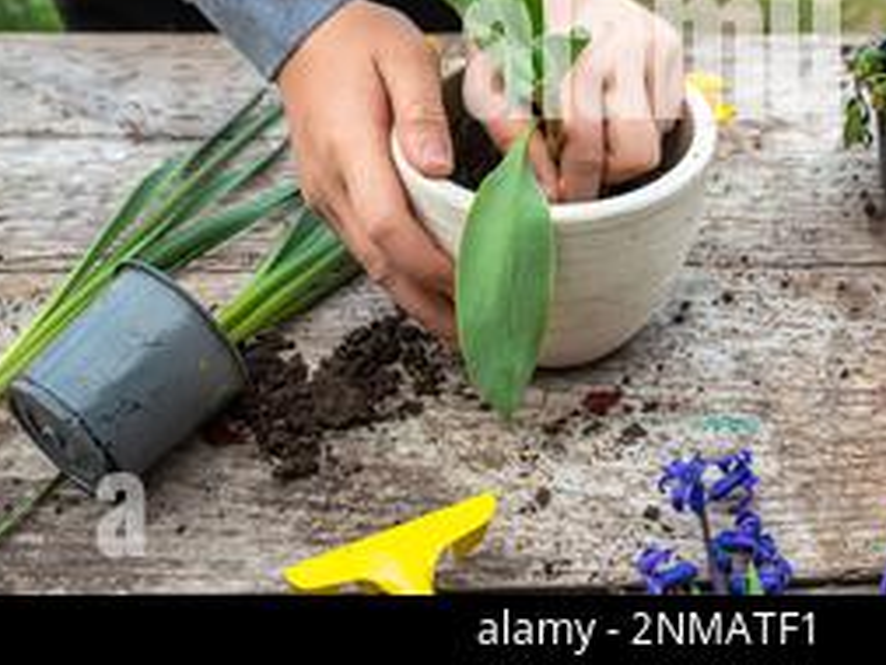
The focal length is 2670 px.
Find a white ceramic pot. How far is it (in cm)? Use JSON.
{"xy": [600, 243], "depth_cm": 137.0}
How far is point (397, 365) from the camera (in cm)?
145.8
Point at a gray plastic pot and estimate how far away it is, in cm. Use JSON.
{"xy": [127, 379], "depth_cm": 135.6}
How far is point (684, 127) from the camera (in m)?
1.45
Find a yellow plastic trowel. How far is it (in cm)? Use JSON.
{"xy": [400, 554], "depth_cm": 128.3}
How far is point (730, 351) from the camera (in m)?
1.46
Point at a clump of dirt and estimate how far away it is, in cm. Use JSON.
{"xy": [337, 390], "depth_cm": 142.5}
